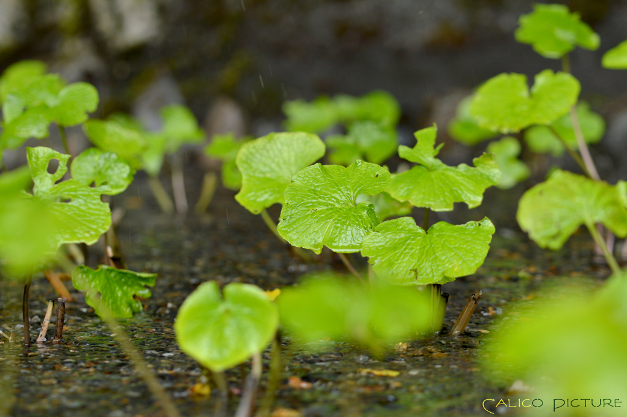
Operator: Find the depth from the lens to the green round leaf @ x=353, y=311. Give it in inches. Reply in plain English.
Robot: Estimated at 10.7in.
